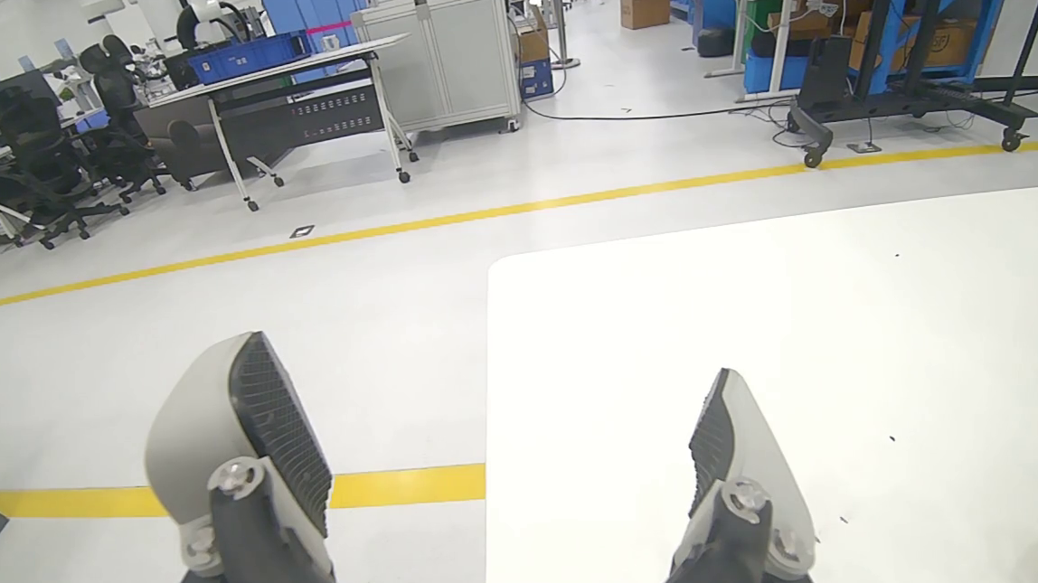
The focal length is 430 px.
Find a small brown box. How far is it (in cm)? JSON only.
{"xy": [642, 5], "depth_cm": 456.9}
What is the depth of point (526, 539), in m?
0.283
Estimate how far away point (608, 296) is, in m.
0.433
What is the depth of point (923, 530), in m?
0.243
